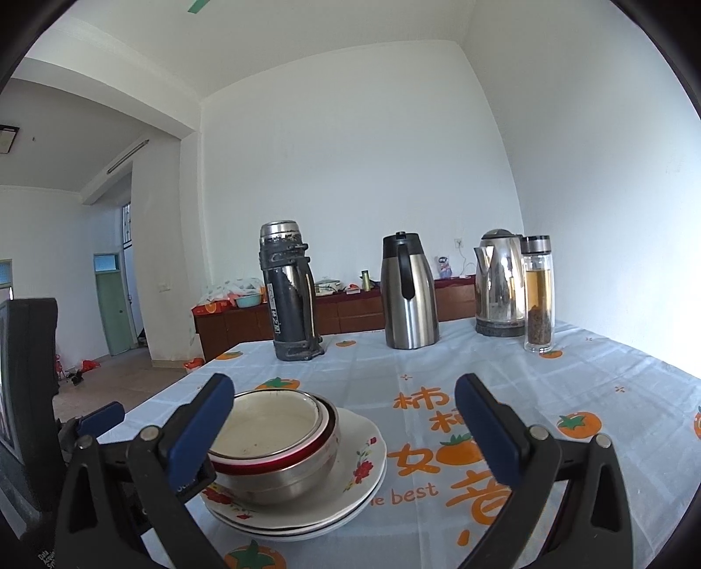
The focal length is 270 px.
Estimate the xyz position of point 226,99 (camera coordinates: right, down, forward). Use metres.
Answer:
(-1.601, -2.770, 2.679)

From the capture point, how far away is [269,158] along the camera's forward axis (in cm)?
268.8

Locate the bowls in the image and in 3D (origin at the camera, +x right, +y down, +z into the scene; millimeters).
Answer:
[271, 427], at (-66, 118, 222)

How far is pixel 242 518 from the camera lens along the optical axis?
13.1 cm

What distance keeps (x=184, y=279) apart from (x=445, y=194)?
323.4cm

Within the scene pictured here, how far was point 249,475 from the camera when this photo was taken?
13.6cm

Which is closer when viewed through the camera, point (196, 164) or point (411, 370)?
point (411, 370)

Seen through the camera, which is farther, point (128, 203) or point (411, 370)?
point (128, 203)

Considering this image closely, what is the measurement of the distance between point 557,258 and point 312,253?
7.856 feet

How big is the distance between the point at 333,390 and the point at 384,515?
0.27 meters

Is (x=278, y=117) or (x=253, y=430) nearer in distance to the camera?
(x=253, y=430)

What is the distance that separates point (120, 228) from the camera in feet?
14.92

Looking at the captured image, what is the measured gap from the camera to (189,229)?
9.554ft

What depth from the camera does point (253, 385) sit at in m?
0.48

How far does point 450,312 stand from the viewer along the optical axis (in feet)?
7.30

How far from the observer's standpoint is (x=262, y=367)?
594mm

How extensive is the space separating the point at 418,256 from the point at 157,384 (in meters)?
3.40

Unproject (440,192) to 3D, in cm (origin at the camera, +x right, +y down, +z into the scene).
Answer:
(98.1, -107.6, 243.2)
